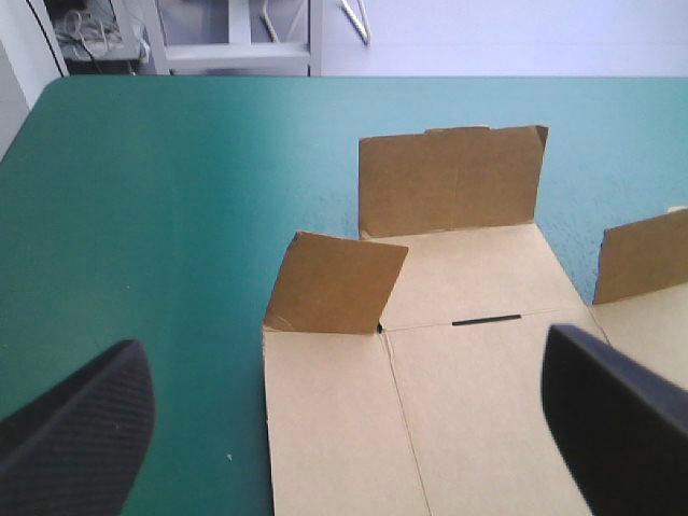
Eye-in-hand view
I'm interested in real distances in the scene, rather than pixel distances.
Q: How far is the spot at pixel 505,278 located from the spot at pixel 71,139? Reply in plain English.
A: About 47.0 centimetres apart.
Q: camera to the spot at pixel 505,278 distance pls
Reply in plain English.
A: I'd say 47.5 centimetres.
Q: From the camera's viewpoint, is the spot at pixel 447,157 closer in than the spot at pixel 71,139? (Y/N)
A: Y
